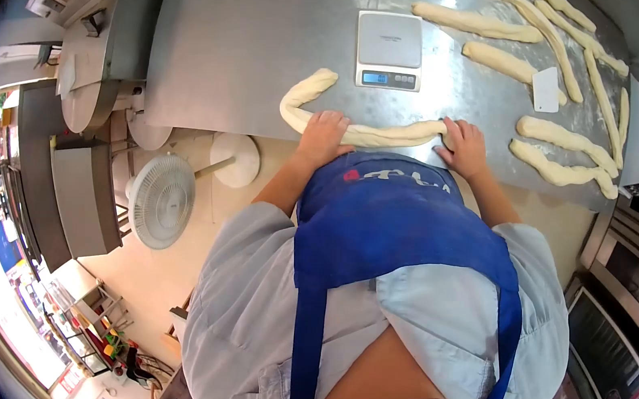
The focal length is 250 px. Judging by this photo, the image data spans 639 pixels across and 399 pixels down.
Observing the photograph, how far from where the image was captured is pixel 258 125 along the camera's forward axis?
0.60m

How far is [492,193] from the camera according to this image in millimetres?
437

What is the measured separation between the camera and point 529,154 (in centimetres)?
48.0

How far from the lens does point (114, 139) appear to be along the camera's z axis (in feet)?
5.30

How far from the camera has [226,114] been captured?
605mm

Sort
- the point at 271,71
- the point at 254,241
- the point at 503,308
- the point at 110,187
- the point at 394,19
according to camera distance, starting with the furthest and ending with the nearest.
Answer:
the point at 110,187 > the point at 271,71 > the point at 394,19 > the point at 254,241 > the point at 503,308

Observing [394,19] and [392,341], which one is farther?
[394,19]

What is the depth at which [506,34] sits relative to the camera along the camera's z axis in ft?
1.25

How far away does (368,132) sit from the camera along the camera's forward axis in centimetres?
53.4

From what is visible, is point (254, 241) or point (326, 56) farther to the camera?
point (326, 56)

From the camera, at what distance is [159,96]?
2.040ft

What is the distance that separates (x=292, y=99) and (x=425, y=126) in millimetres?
309

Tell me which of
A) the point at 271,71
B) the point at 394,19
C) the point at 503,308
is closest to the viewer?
the point at 503,308

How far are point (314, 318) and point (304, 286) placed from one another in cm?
2.9

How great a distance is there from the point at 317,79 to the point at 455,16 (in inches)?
15.12

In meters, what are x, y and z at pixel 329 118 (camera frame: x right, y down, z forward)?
(0.020, -0.174, 0.518)

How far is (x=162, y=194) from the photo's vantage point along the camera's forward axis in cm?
71.4

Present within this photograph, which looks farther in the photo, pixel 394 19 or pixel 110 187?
pixel 110 187

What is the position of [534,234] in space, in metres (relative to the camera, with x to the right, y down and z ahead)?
(0.347, 0.062, 0.289)

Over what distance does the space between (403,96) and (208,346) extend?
0.58 m

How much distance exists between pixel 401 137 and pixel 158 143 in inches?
40.65

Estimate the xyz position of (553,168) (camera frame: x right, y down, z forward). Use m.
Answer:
(0.670, -0.081, 0.473)

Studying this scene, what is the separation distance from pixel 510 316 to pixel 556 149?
65.4cm
